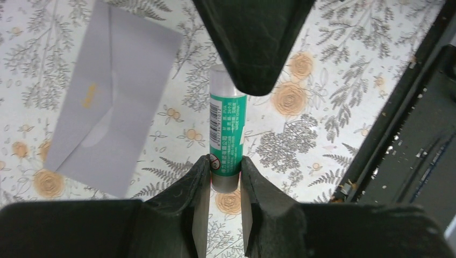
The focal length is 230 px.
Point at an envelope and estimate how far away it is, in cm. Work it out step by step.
Position in the image: (130, 47)
Edges: (80, 182), (140, 18)
Apparent size = √((140 - 80)² + (182 - 18)²) = 175 px
True size ≈ 21.9 cm
Depth = focal length × true size / apparent size = 230 × 21.9 / 175 = 28.8 cm
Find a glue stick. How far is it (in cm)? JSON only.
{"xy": [228, 99], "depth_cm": 11.0}
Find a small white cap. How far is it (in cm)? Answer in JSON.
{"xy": [223, 184], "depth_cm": 13.4}
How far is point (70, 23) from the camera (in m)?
0.27
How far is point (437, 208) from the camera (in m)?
0.29
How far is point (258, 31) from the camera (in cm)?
6.8
